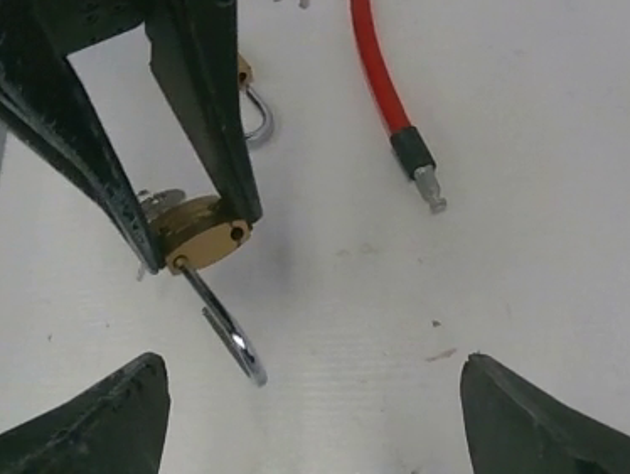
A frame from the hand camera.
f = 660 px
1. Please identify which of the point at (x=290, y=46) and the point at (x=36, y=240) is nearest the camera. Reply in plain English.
Between the point at (x=290, y=46) and the point at (x=36, y=240), the one that comes first in depth is the point at (x=36, y=240).
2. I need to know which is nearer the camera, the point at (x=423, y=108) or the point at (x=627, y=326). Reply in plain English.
Between the point at (x=423, y=108) and the point at (x=627, y=326), the lens is nearest to the point at (x=627, y=326).
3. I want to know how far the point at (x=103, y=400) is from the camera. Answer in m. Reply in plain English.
In this image, the depth of the point at (x=103, y=400) is roughly 0.109 m.
